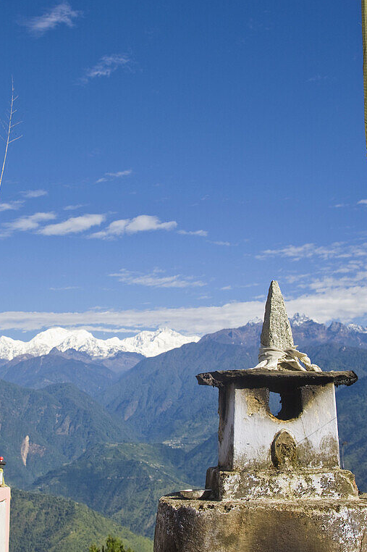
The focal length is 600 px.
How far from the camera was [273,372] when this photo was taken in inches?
156

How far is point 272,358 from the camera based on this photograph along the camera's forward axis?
14.5 feet

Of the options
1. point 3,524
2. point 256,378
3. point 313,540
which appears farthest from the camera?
point 3,524

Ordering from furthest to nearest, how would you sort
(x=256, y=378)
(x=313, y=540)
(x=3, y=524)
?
1. (x=3, y=524)
2. (x=256, y=378)
3. (x=313, y=540)

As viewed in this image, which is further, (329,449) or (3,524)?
(3,524)

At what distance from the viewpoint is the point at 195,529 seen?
3434 millimetres

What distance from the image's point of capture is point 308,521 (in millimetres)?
3411

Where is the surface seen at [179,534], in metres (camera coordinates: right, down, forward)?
(-0.03, 1.48, 3.49)

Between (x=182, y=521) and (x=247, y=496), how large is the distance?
1.49 ft

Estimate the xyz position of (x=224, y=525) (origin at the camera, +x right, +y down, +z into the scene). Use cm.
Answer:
(23, 140, 342)

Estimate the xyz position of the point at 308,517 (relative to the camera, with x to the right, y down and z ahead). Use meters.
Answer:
(0.70, 1.35, 3.41)

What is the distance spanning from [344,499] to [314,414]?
0.56m

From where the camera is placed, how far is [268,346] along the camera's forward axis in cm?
477

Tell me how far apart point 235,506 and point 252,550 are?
243mm

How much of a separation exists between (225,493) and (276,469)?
1.24 feet

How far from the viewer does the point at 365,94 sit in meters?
3.71

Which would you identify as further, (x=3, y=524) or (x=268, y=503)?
(x=3, y=524)

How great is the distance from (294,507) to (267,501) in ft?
0.58

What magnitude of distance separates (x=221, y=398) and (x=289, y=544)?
1259 millimetres

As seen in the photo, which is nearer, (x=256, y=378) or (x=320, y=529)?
(x=320, y=529)

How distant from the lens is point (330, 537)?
341cm

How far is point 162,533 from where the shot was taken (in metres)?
3.62

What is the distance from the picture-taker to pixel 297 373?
3.94 m
